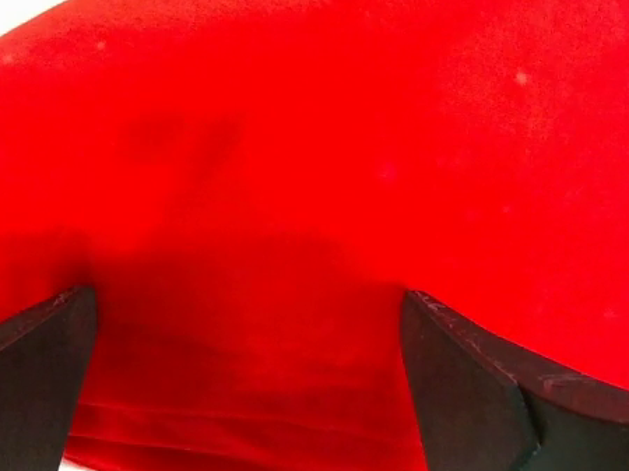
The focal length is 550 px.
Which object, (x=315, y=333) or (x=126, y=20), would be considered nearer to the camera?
(x=126, y=20)

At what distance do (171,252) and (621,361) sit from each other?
14.2 cm

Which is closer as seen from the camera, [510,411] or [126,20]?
[510,411]

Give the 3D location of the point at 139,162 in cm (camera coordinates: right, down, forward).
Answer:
(-4.3, -1.8, 13.1)

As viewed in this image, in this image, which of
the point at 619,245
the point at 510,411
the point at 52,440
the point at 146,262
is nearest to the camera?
the point at 510,411

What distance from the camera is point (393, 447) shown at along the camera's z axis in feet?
0.565

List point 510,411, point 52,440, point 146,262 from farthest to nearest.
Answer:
point 146,262
point 52,440
point 510,411

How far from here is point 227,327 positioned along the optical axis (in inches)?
5.83

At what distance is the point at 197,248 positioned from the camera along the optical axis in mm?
139

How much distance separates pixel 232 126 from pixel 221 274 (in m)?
0.038

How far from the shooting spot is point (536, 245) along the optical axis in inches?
6.33

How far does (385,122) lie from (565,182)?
0.055 metres

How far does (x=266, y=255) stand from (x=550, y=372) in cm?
7.4

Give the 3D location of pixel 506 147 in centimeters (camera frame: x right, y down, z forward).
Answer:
(5.0, -2.3, 14.9)

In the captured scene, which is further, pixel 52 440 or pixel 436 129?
pixel 436 129

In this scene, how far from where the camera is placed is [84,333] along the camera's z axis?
13.7cm

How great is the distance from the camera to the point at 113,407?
151 mm

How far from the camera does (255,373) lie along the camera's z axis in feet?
0.505

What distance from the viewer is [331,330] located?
0.506ft

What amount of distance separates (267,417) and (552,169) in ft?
0.347

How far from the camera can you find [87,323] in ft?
0.457

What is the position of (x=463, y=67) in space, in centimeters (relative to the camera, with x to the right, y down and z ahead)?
(3.7, -4.2, 14.1)
